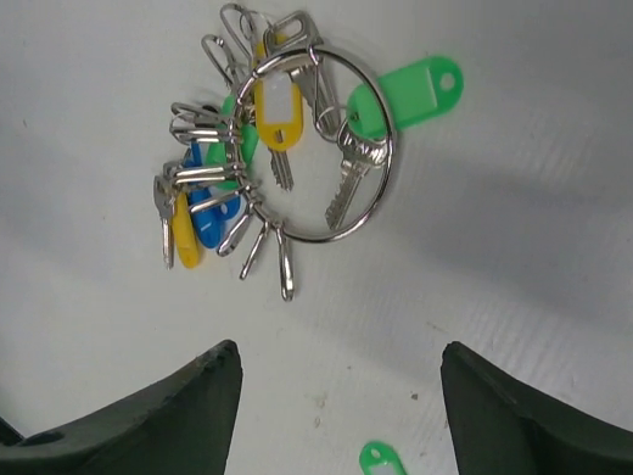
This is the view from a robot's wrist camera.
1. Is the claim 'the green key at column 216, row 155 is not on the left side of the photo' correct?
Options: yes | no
no
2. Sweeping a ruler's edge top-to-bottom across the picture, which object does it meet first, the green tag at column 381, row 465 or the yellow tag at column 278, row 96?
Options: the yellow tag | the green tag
the yellow tag
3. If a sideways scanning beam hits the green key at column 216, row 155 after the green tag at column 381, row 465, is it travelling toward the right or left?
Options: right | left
left
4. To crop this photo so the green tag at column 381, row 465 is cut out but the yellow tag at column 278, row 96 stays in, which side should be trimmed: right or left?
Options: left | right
right
